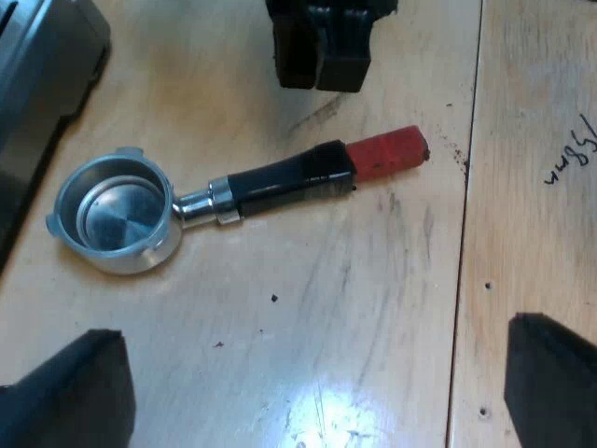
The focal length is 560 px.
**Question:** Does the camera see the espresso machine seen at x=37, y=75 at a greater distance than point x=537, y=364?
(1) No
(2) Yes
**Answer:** (2)

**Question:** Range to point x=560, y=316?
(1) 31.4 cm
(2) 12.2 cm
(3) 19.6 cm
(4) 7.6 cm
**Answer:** (1)

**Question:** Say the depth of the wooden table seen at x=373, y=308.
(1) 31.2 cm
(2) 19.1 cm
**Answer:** (1)

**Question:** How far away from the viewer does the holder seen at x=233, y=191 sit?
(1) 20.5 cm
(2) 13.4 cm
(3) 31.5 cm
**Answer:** (3)

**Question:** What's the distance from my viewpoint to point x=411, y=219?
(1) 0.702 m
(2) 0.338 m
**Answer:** (2)

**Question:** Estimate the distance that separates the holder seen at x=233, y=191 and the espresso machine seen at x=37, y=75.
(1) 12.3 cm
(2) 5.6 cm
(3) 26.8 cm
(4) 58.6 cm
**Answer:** (1)

